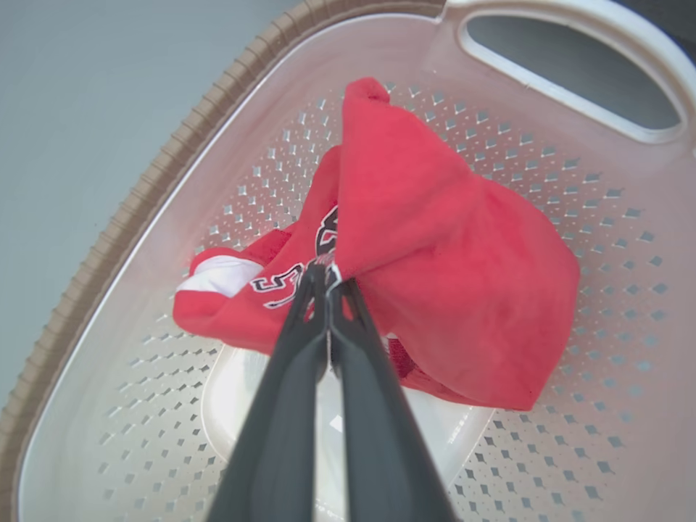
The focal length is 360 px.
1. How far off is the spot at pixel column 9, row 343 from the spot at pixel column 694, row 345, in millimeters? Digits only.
455
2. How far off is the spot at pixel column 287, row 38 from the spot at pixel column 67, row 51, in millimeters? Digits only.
310
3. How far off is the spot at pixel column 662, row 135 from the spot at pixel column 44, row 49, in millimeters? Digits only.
479
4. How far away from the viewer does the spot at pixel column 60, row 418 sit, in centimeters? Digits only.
14.2
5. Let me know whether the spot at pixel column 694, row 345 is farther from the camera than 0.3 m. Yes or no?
No.
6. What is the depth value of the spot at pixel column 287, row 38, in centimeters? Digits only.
14.8
